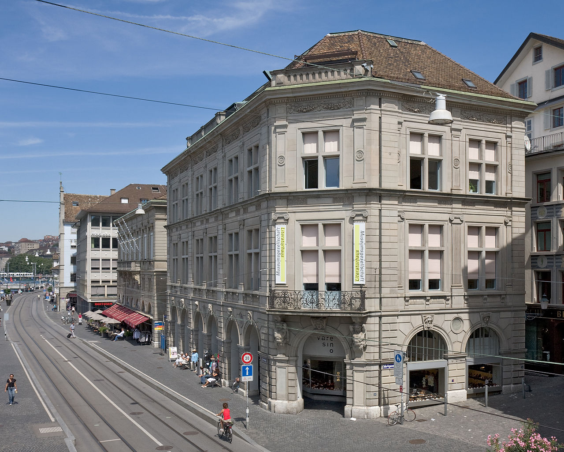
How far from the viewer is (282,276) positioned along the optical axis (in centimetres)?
2681

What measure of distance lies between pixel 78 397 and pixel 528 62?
38.4m

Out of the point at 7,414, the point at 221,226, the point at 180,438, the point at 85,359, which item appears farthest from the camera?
the point at 85,359

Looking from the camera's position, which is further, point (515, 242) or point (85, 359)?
point (85, 359)

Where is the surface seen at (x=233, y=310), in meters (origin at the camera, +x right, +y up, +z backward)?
(-2.80, -4.86, -33.00)

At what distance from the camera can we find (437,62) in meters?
31.5

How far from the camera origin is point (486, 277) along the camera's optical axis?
29172mm

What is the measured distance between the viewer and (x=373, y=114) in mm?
26266

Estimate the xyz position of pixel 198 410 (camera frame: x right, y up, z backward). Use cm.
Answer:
(-411, -900, -2788)

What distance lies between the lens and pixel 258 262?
30266 millimetres

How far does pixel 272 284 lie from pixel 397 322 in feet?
19.9

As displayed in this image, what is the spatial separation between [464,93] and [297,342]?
14.6 m

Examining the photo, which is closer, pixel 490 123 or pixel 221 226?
pixel 490 123

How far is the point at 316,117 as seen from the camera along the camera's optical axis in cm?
2702

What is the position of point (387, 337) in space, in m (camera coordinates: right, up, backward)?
(4.83, -5.09, -26.16)

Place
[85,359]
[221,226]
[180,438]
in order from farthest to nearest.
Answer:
[85,359] > [221,226] > [180,438]

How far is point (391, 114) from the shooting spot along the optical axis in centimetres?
2666

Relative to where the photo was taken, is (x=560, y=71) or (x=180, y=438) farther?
(x=560, y=71)

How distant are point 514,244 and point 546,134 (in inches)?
607

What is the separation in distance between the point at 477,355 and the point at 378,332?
6.13 meters

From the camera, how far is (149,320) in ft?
185

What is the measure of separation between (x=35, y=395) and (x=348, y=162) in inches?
870

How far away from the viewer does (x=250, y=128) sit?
30969mm
